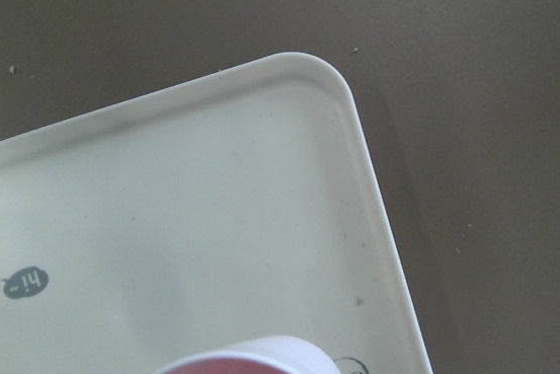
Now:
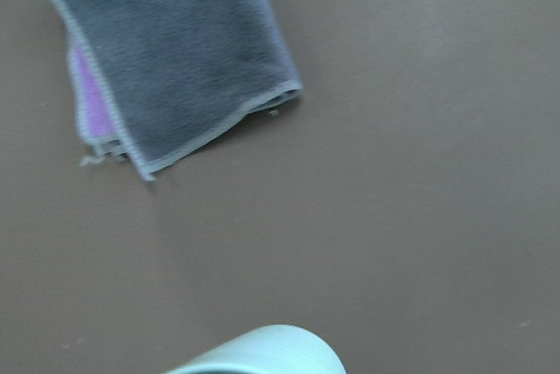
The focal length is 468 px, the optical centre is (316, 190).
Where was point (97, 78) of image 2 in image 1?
out of view
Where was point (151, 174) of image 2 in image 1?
out of view
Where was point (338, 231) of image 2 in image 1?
out of view
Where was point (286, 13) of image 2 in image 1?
out of view
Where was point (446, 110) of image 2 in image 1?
out of view
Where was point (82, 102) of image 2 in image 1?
out of view
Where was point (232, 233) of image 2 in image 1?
out of view
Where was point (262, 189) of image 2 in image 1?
out of view
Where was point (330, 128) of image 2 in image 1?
out of view
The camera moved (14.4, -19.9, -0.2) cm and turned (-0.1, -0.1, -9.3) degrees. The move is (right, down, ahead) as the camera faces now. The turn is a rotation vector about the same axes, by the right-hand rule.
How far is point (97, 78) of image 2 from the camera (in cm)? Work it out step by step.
In image 1: out of view, so can't triangulate
Depth by eye ~ 27.7 cm
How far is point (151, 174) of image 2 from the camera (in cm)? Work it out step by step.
In image 1: out of view, so can't triangulate
Depth by eye ~ 27.4 cm
